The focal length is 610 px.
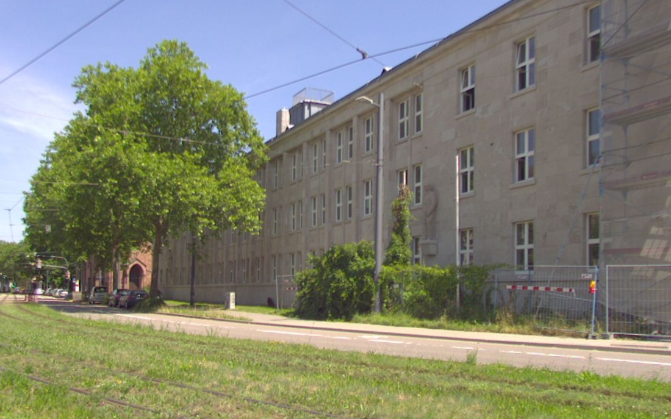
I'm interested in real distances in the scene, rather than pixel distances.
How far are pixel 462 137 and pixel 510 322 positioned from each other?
33.9ft

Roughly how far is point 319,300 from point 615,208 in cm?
1227

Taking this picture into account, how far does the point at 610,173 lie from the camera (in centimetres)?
1926

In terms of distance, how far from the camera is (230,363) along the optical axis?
1060cm

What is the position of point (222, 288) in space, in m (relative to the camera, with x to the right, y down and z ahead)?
(-10.47, 6.99, 54.89)

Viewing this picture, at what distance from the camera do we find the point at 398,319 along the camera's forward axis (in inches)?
893

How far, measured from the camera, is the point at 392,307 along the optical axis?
79.8ft

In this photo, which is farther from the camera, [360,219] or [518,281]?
[360,219]

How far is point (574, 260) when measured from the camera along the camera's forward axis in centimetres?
2207

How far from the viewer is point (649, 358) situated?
1397 cm

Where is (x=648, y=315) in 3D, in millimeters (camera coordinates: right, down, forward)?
(9366, 3139, 19275)

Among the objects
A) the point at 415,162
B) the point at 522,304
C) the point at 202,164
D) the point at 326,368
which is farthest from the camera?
the point at 202,164

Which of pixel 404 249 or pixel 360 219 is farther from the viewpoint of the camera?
pixel 360 219

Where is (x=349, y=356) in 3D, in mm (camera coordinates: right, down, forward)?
(292, 3016, 12754)

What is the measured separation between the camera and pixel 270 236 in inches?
1837

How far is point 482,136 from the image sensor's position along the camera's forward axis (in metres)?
26.6

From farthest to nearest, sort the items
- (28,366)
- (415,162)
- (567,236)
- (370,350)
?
(415,162), (567,236), (370,350), (28,366)

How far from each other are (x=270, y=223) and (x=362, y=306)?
23.2m

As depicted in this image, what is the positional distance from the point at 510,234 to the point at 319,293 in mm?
8110

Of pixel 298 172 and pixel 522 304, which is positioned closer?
pixel 522 304

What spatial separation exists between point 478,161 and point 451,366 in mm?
16740

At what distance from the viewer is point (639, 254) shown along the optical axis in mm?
18284

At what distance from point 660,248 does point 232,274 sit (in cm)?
4054
